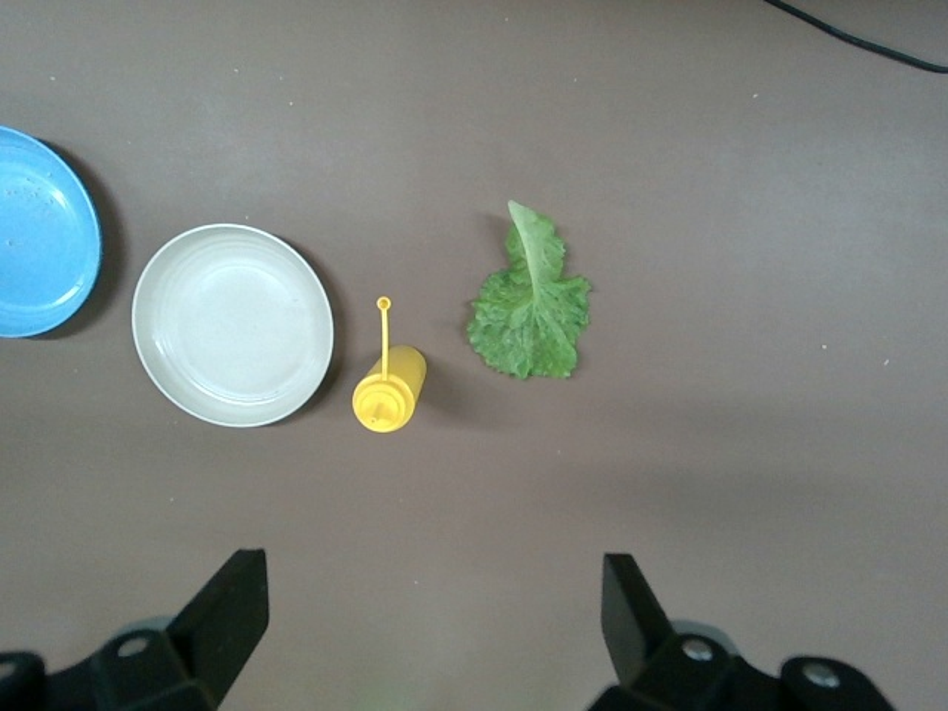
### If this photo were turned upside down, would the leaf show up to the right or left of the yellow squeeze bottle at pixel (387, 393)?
left

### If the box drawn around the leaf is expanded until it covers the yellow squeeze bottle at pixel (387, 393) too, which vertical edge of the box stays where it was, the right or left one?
right

